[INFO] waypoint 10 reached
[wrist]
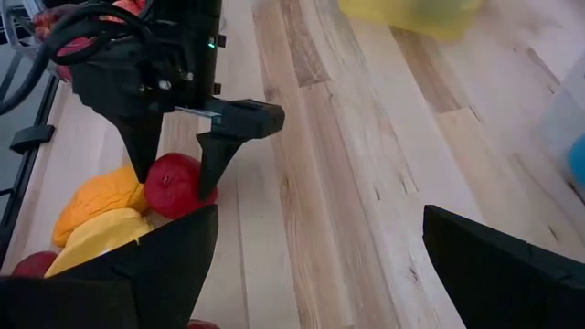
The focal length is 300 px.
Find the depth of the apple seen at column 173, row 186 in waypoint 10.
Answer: about 27.2 centimetres
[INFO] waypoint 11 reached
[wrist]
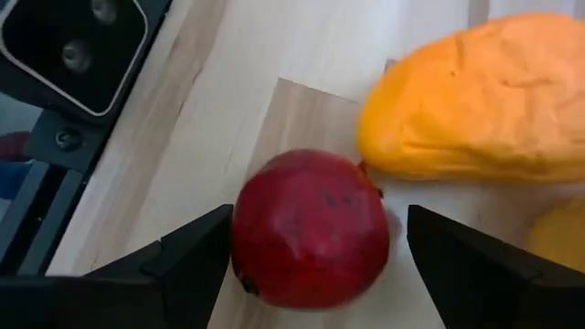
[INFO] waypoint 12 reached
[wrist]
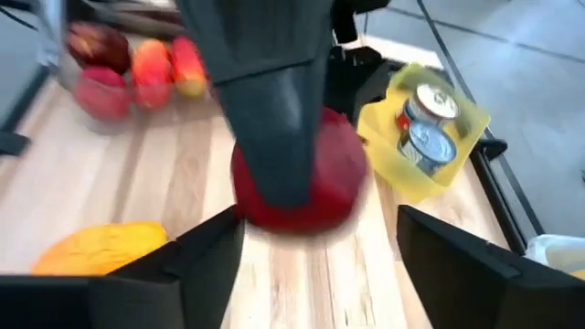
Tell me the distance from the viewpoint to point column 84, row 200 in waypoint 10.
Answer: about 29.3 centimetres
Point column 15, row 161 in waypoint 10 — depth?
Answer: about 39.8 centimetres
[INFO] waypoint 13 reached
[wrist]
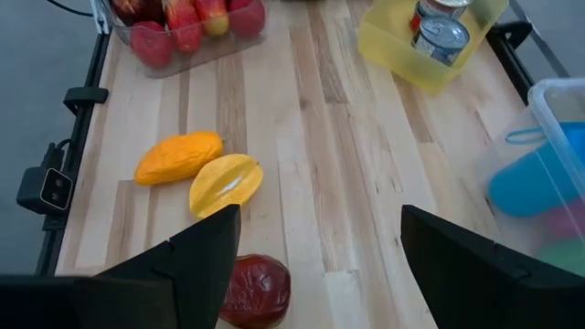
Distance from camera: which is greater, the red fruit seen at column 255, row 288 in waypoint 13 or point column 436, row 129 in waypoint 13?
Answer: point column 436, row 129 in waypoint 13
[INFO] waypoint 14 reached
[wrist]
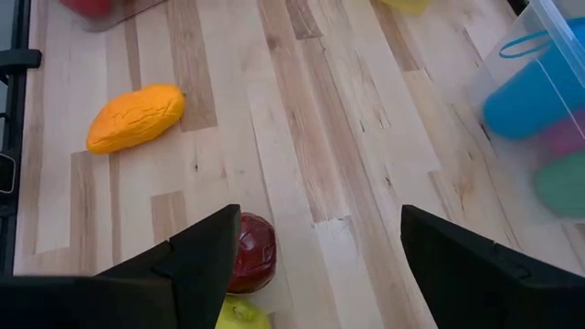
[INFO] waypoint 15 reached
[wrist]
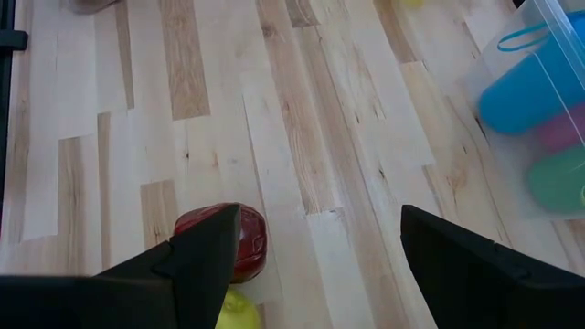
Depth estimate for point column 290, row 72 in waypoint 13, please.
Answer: about 51.9 centimetres
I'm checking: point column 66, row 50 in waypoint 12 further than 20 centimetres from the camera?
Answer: yes
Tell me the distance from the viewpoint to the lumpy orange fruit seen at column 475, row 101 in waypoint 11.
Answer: about 8.3 centimetres
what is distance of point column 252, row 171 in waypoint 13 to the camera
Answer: about 37.6 centimetres
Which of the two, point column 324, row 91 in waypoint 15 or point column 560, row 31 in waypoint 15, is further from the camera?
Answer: point column 324, row 91 in waypoint 15
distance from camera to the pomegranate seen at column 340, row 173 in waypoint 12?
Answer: about 8.7 centimetres
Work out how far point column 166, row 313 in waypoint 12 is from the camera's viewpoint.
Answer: about 5.5 centimetres
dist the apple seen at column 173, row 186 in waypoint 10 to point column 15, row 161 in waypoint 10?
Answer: about 29.6 centimetres
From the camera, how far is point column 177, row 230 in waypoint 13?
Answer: about 38.0 centimetres
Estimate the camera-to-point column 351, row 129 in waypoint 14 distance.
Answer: about 38.5 centimetres
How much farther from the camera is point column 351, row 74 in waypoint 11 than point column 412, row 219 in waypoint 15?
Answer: 3.1 centimetres
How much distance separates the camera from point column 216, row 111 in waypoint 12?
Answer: about 45.9 centimetres
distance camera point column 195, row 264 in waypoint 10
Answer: about 8.7 centimetres
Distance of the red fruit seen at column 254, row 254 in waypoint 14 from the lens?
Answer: about 26.1 centimetres
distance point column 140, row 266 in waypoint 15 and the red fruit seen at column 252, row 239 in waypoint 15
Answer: about 20.6 centimetres
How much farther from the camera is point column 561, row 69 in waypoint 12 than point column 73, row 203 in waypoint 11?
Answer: 308.2 centimetres
